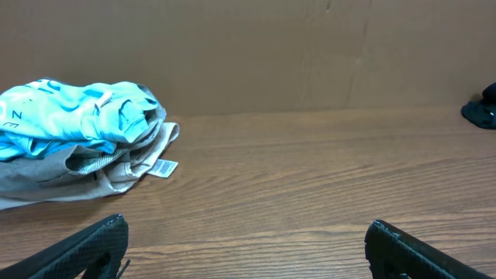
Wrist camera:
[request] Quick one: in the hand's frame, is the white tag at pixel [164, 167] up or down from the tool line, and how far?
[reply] Down by 0.149 m.
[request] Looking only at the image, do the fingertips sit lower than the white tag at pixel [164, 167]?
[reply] Yes.
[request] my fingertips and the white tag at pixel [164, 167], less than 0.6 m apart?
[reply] Yes.
